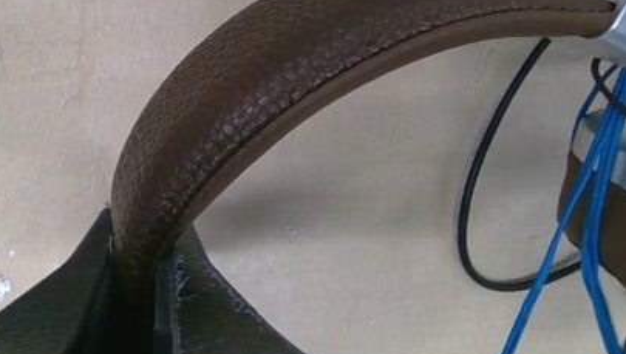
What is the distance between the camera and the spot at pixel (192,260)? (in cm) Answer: 10.9 centimeters, roughly.
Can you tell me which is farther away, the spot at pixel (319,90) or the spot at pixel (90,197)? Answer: The spot at pixel (90,197) lies farther out.
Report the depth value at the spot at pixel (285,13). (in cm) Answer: About 10.7 centimeters.
